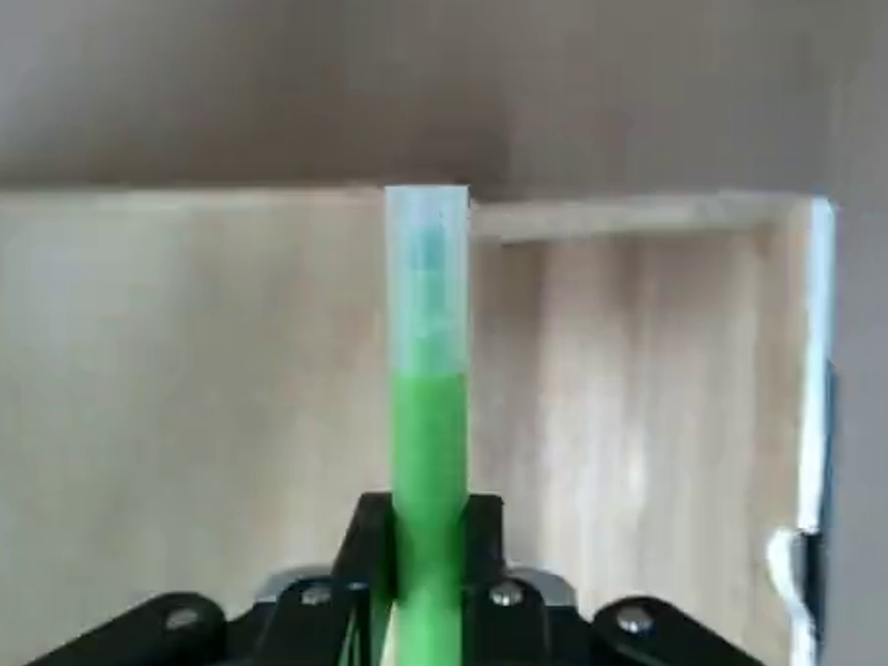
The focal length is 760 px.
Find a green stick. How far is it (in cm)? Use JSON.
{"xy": [424, 212], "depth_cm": 13.8}
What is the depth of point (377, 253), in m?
0.234
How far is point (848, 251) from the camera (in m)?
0.489
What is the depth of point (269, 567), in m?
0.250
